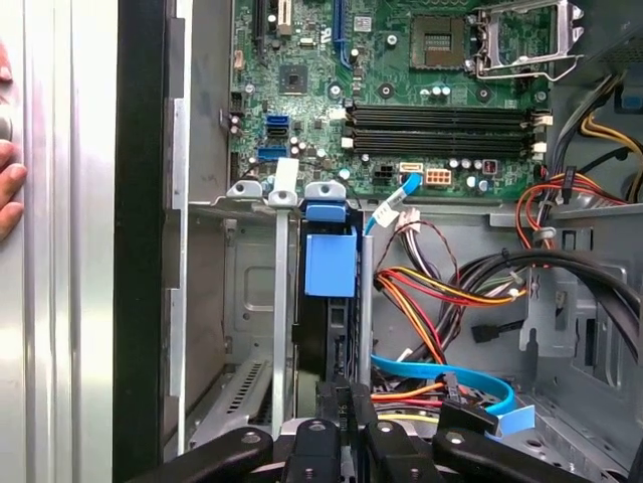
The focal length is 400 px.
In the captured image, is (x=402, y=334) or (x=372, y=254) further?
(x=402, y=334)

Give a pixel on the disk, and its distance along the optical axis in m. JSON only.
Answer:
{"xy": [330, 265], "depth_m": 0.169}

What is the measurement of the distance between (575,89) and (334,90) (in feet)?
0.633

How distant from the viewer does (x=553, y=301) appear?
0.873 ft

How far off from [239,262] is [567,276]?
0.789 feet

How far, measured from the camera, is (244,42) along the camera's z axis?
0.308m

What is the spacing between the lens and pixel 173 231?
0.161 metres

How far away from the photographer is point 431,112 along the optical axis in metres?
0.300

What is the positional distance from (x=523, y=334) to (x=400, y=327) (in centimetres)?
9.2

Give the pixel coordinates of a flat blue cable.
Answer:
(441, 367)

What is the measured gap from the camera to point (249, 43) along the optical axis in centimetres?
30.7

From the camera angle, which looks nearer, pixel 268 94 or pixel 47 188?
pixel 268 94

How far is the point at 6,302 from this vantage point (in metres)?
0.336

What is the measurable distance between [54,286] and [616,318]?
40.4cm

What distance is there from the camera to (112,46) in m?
0.328

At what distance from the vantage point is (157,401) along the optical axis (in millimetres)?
156

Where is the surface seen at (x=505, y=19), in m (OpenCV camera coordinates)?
(0.143, -0.175, 0.304)

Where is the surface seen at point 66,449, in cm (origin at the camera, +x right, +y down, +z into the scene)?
(-22.0, 17.4, 33.9)
